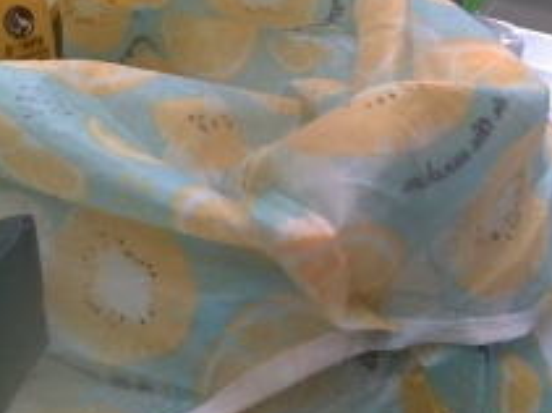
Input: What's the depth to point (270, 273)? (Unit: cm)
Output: 14.9 cm
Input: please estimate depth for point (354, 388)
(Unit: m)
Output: 0.155 m
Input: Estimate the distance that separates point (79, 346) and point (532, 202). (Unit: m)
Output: 0.137 m
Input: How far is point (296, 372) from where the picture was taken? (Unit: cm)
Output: 14.6 cm
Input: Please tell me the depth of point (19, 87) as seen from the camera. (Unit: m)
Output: 0.153 m
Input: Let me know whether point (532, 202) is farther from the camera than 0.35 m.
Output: Nope
